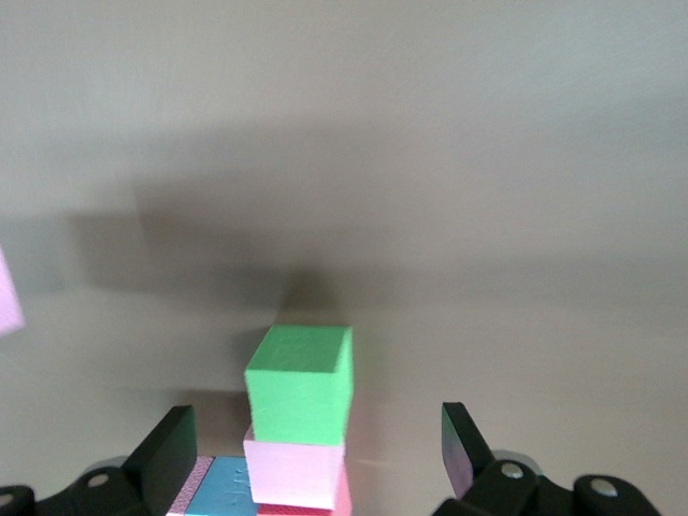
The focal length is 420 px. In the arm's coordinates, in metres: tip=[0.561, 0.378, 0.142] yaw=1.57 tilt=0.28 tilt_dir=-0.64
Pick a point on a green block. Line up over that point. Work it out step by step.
Green block: pixel (299, 371)
Spot straight below the gripper: (362, 276)
Gap right in the picture ≈ -0.034 m
Gap up in the picture ≈ -0.045 m
Picture right, in the arm's axes = (cos(yaw), sin(yaw)) = (cos(1.57), sin(1.57)) = (0.001, 1.000)
Picture up, in the arm's axes = (-sin(yaw), cos(yaw)) = (-1.000, 0.001)
Move = gap right · picture right + gap up · picture up = -0.034 · (0.001, 1.000) + (-0.045) · (-1.000, 0.001) = (0.045, -0.034) m
Target = tip + move = (0.561, 0.378) + (0.045, -0.034) = (0.606, 0.344) m
Distance to move = √(0.045² + (-0.034)²) = 0.056 m
Lined up before the move (within 0.02 m)? 0.056 ≥ 0.02, so no
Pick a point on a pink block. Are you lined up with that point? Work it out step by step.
Pink block: pixel (297, 475)
Spot straight below the gripper: (362, 276)
Gap right in the picture ≈ -0.040 m
Gap up in the picture ≈ -0.131 m
Picture right, in the arm's axes = (cos(yaw), sin(yaw)) = (cos(1.57), sin(1.57)) = (0.001, 1.000)
Picture up, in the arm's axes = (-sin(yaw), cos(yaw)) = (-1.000, 0.001)
Move = gap right · picture right + gap up · picture up = -0.040 · (0.001, 1.000) + (-0.131) · (-1.000, 0.001) = (0.131, -0.040) m
Target = tip + move = (0.561, 0.378) + (0.131, -0.040) = (0.692, 0.338) m
Distance to move = √(0.131² + (-0.040)²) = 0.137 m
Lined up (within 0.02 m)? 0.137 ≥ 0.02, so no
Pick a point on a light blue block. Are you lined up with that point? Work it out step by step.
Light blue block: pixel (223, 495)
Spot straight below the gripper: (362, 276)
Gap right in the picture ≈ -0.110 m
Gap up in the picture ≈ -0.181 m
Picture right, in the arm's axes = (cos(yaw), sin(yaw)) = (cos(1.57), sin(1.57)) = (0.001, 1.000)
Picture up, in the arm's axes = (-sin(yaw), cos(yaw)) = (-1.000, 0.001)
Move = gap right · picture right + gap up · picture up = -0.110 · (0.001, 1.000) + (-0.181) · (-1.000, 0.001) = (0.181, -0.110) m
Target = tip + move = (0.561, 0.378) + (0.181, -0.110) = (0.742, 0.268) m
Distance to move = √(0.181² + (-0.110)²) = 0.212 m
Lined up (within 0.02 m)? 0.212 ≥ 0.02, so no
